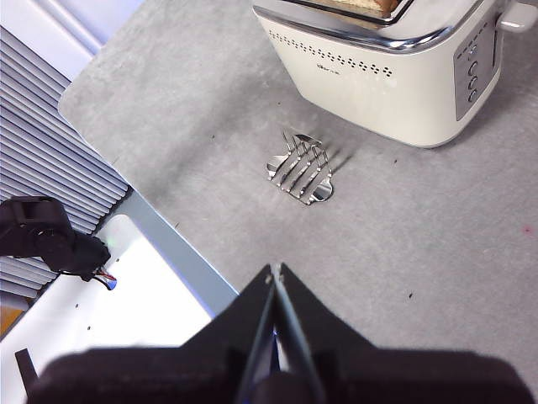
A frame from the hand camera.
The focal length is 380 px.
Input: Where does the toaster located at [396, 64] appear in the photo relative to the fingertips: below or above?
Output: above
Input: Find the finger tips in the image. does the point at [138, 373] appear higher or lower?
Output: lower
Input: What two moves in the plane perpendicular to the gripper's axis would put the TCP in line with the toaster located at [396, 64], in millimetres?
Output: right by 105 mm / up by 63 mm
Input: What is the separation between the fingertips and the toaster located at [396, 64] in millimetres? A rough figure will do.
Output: 278 mm
